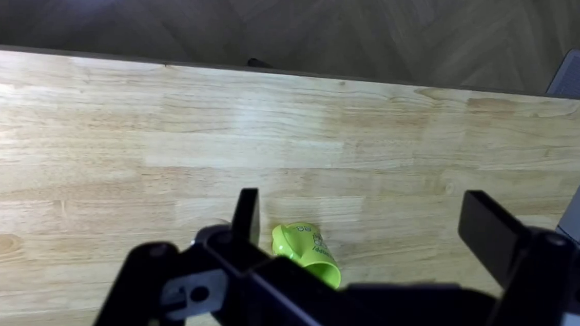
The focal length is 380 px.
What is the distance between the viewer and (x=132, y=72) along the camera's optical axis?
44.3cm

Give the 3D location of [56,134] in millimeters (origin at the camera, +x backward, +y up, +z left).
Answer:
(-453, 35, 280)

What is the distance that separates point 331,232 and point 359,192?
8.6 cm

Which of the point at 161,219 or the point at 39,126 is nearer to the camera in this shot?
the point at 39,126

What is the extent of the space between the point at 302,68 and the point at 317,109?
713 mm

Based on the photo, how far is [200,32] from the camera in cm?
107.6

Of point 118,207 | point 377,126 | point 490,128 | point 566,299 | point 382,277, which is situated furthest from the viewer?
point 382,277

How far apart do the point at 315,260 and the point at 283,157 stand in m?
0.153

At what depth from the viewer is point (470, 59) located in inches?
53.07

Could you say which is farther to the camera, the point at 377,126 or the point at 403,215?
the point at 403,215

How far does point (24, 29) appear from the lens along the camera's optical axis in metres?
0.970

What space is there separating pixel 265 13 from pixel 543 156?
0.801 meters

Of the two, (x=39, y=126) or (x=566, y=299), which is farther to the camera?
(x=39, y=126)

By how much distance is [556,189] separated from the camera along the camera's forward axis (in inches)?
29.14

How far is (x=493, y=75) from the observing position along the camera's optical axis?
1.404 meters

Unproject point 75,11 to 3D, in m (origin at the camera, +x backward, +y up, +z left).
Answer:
(-0.978, 0.396, 0.557)

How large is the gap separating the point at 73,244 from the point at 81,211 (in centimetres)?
5.7

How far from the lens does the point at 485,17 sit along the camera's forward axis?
4.223ft

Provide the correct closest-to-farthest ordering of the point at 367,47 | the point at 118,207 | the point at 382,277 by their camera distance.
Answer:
1. the point at 118,207
2. the point at 382,277
3. the point at 367,47

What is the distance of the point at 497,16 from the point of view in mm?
1297

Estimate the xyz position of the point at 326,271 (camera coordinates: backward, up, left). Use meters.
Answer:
(-0.589, -0.169, -0.056)

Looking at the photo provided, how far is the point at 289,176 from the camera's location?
22.31 inches

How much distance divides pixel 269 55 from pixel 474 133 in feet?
2.326
